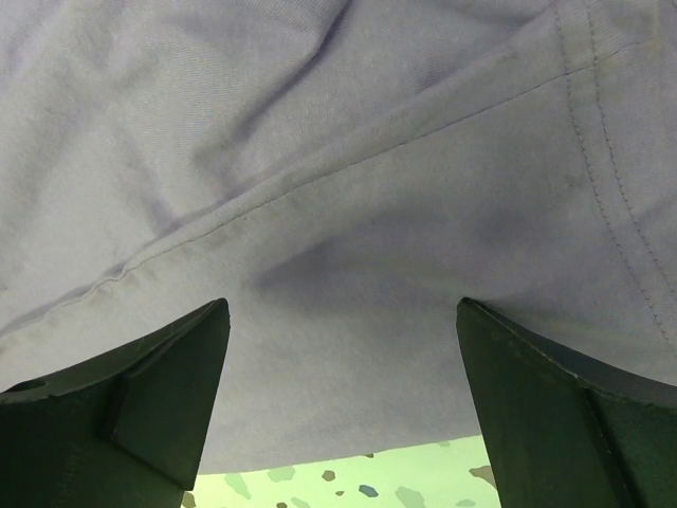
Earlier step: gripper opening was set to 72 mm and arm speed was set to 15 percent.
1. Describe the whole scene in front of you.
A greyish-lavender cloth, possibly a garment, covers most of the view, with wrinkles toward the top and a long seam running diagonally across it. My two dark gripper fingers reach in from the lower left and lower right corners. Along the bottom edge, a pale green surface with scattered coloured flecks is visible.
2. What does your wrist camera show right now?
A greyish-purple piece of stitched fabric fills most of the view, with two dark gripper fingers at the bottom and a speckled pale green surface beneath.
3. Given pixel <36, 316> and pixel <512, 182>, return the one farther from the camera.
Pixel <36, 316>.
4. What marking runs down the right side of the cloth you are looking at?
Two roughly parallel lines of stitching
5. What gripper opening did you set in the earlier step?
The gripper opening was set to 72 mm.
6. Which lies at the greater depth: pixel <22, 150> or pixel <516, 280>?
Pixel <22, 150>.
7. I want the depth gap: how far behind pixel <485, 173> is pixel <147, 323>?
6.5 cm.
